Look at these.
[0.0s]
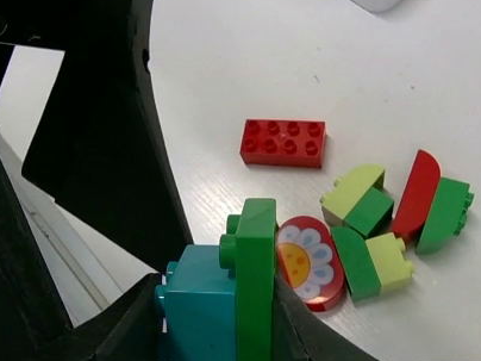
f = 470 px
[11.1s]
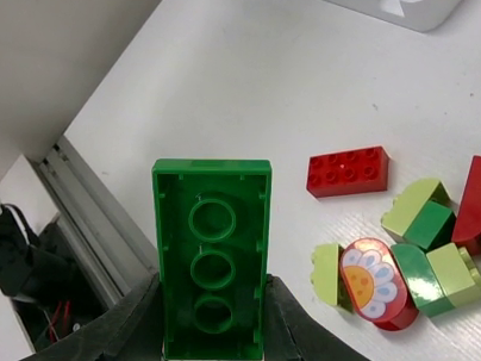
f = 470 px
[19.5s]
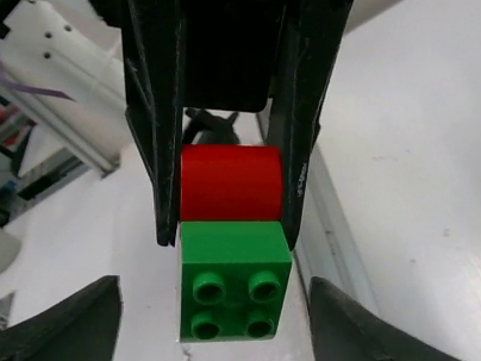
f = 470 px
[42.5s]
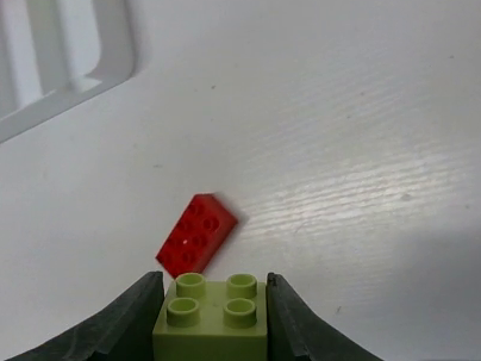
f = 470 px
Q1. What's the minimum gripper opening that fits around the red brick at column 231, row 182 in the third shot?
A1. 3.1 cm

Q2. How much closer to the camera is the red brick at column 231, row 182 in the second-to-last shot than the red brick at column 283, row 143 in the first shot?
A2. 21.2 cm

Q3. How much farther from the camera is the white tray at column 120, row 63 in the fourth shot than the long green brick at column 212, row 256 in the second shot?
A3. 22.8 cm

